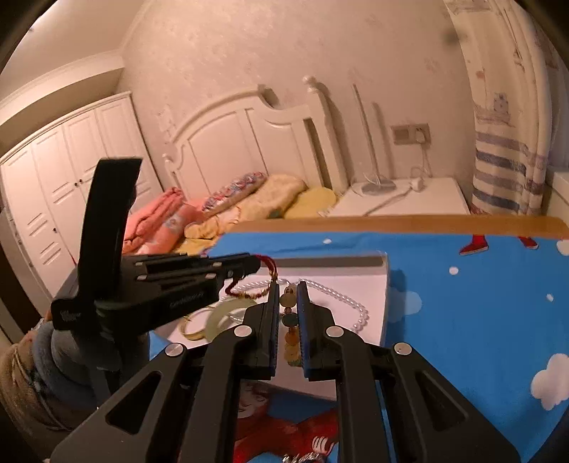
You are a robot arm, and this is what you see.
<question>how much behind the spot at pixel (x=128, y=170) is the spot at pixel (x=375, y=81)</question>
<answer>61.6 centimetres.</answer>
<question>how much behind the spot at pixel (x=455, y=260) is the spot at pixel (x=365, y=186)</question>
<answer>68.3 centimetres.</answer>
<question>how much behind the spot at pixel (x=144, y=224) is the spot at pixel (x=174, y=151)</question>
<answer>70.3 centimetres.</answer>
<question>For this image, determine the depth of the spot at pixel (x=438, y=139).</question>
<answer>70.6 centimetres.</answer>
